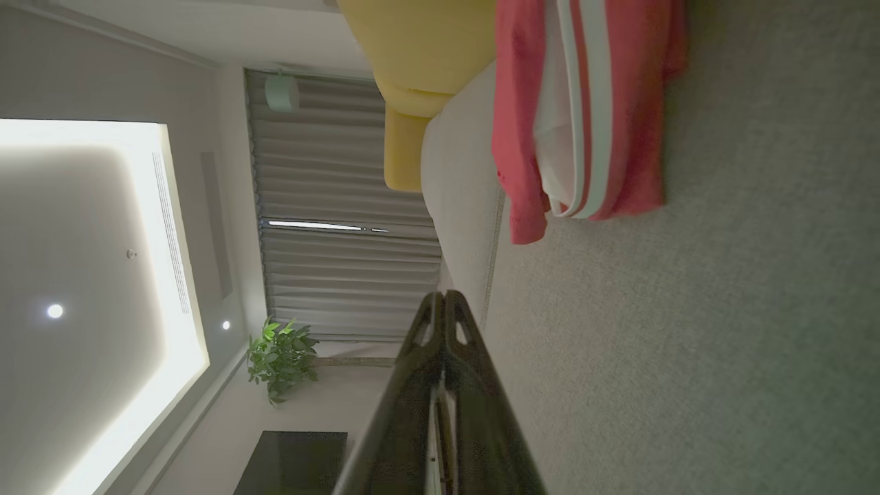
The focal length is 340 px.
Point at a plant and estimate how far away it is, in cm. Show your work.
Position in the image: (282, 358)
Opposite edges: (280, 402), (282, 324)
Apparent span = sqrt((282 - 280)^2 + (402 - 324)^2) = 78 px
Actual span: about 78.0 cm
Distance from the camera = focal length * actual span / apparent span = 340 * 78.0 / 78 = 340.0 cm
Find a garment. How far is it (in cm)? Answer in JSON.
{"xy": [584, 111], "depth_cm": 13.8}
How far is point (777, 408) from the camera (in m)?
0.103
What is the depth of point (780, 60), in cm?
10.4
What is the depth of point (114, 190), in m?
2.267
